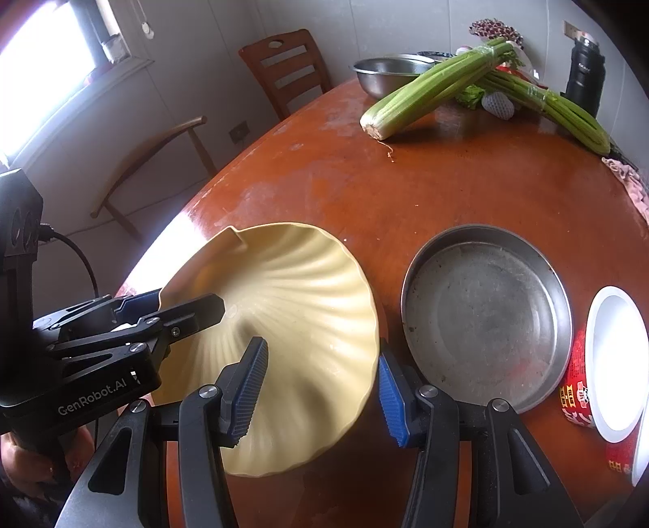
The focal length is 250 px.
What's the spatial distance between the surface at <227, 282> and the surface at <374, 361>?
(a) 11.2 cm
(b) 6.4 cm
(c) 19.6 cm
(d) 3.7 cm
(a) 11.2 cm
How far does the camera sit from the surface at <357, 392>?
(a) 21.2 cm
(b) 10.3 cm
(b) 10.3 cm
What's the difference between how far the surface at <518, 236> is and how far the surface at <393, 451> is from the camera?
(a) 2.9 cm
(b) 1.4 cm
(a) 2.9 cm
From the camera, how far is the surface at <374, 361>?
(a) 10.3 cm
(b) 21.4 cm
(a) 10.3 cm
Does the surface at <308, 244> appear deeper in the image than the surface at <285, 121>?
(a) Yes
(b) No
(b) No
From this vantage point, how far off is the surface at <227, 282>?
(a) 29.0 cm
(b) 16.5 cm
(b) 16.5 cm
